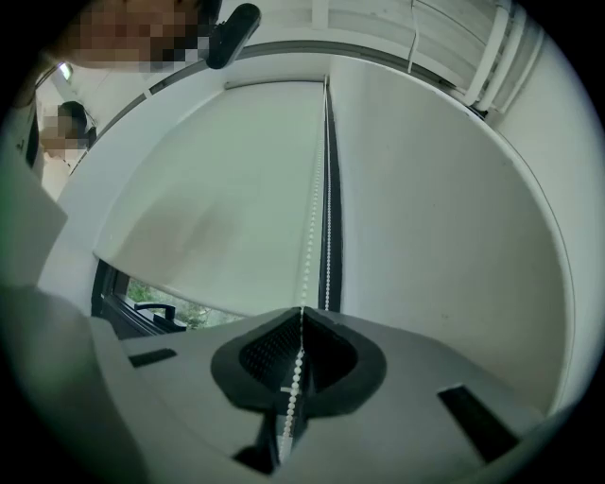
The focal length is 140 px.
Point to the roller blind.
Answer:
[208, 179]

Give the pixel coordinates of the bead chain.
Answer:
(316, 188)

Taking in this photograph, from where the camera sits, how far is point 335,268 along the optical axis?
0.224m

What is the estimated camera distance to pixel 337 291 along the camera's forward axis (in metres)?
0.211
